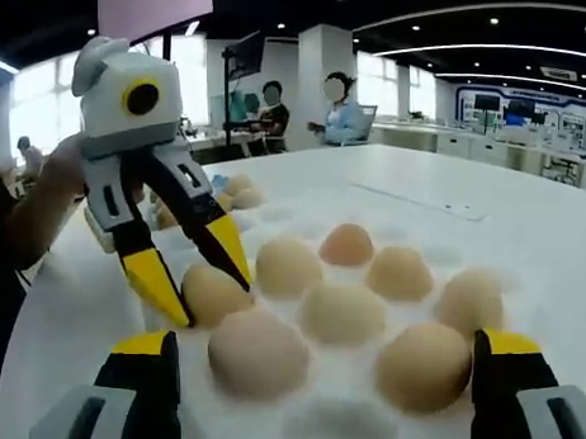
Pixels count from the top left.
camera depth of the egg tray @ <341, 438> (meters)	0.077
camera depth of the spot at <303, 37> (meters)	3.973
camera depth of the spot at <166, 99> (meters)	0.161
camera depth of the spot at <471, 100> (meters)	5.195
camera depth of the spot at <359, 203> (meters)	0.418
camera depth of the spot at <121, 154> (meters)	0.165
